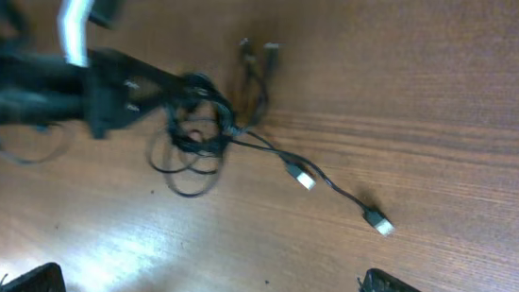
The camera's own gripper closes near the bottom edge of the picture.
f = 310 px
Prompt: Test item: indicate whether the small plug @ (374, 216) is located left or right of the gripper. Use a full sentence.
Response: Relative to the gripper, the small plug @ (374, 216) is on the right.

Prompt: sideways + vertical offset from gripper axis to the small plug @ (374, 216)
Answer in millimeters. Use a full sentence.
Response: Aligning the claw with the small plug @ (374, 216) in the gripper's own frame takes 142 millimeters right and 82 millimeters down.

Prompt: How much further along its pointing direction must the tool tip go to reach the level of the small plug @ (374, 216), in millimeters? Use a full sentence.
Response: The remaining forward travel before the fingers are even with the small plug @ (374, 216) is 162 millimeters.

